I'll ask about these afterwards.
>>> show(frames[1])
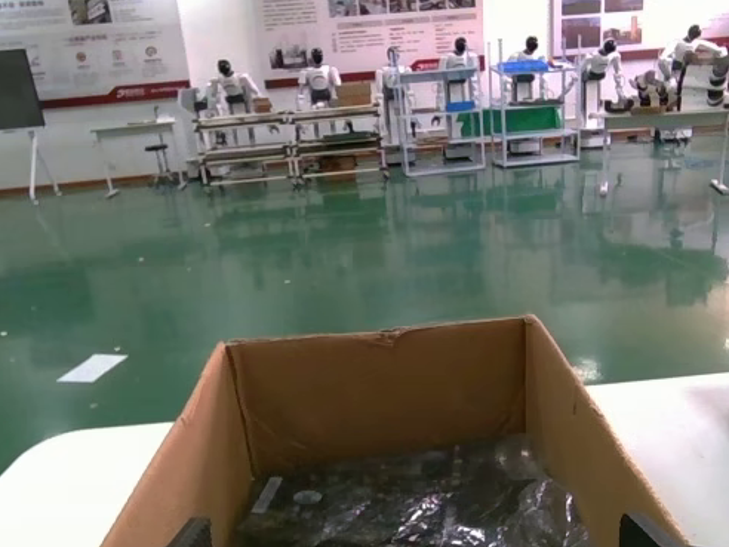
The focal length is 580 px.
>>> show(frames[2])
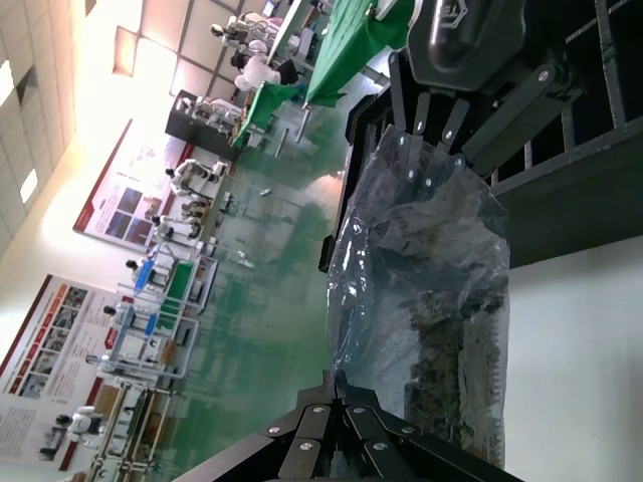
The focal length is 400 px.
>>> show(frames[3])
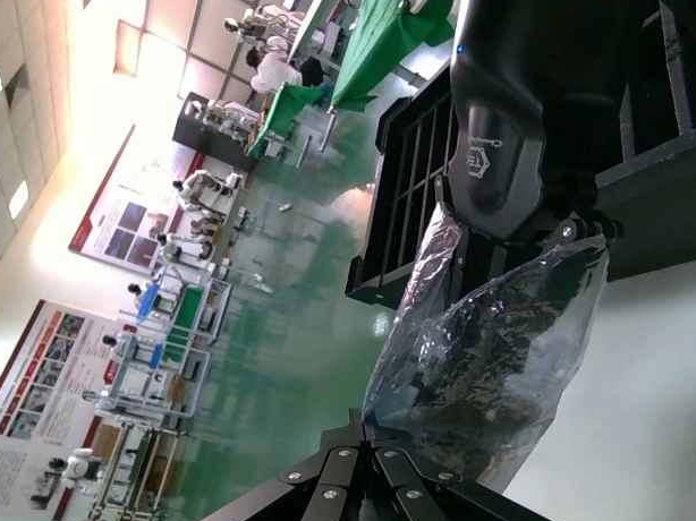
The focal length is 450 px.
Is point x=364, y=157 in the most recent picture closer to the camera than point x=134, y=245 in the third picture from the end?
yes

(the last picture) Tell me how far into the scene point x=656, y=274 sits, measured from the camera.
0.41 m

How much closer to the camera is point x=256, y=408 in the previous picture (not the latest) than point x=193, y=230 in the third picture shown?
1.67 m

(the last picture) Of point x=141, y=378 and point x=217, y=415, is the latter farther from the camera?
no

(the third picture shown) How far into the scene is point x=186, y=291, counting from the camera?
6.33 m

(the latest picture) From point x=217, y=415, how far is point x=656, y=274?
5.33 m

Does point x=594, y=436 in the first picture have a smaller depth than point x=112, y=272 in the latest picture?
yes

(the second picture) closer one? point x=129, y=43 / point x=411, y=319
point x=411, y=319

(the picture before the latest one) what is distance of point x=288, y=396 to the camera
2.81 m

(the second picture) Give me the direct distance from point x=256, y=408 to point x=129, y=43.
7.50 m

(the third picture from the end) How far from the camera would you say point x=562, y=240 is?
3.85 m

